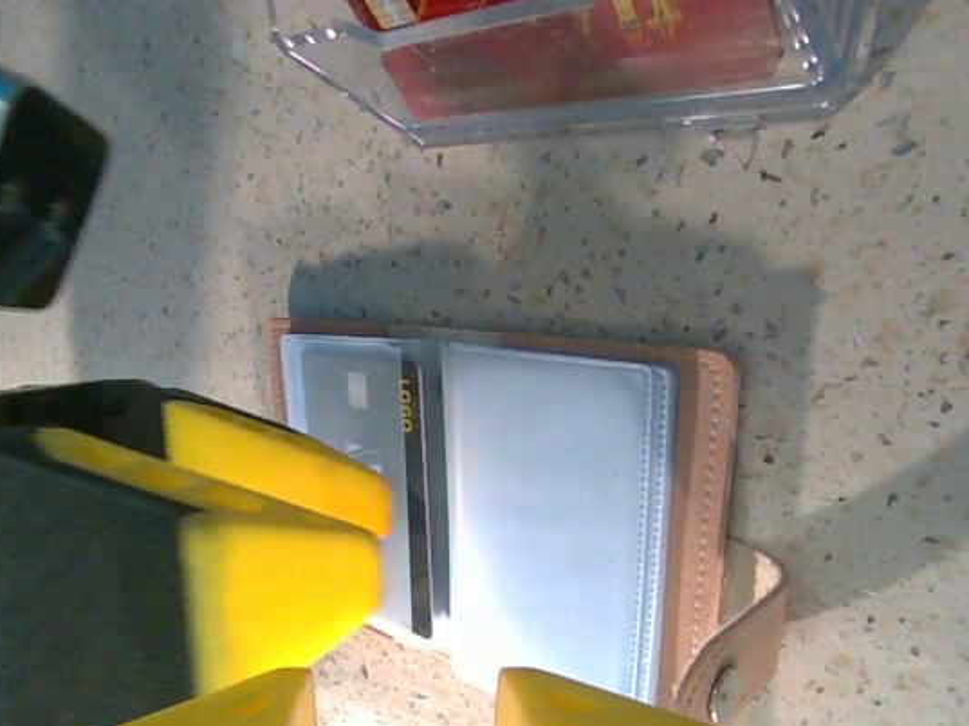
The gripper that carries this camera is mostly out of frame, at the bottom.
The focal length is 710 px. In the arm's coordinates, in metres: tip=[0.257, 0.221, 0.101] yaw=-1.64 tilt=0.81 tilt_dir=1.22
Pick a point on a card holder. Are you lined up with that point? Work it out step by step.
Card holder: pixel (719, 660)
Spot straight below the gripper: (687, 529)
Error right in the picture ≈ 0.020 m
Error up in the picture ≈ -0.009 m
Picture right, in the arm's axes = (cos(yaw), sin(yaw)) = (cos(-1.64), sin(-1.64)) = (-0.069, -0.998)
Picture up, in the arm's axes = (-sin(yaw), cos(yaw)) = (0.998, -0.069)
Move = error right × picture right + error up × picture up = 0.020 × (-0.069, -0.998) + (-0.009) × (0.998, -0.069) = (-0.010, -0.019) m
New position = tip + move = (0.257, 0.221) + (-0.010, -0.019) = (0.247, 0.202) m
Length of the move = √((-0.010)² + (-0.019)²) = 0.021 m
Lined up (within 0.02 m)? 0.021 ≥ 0.02, so no
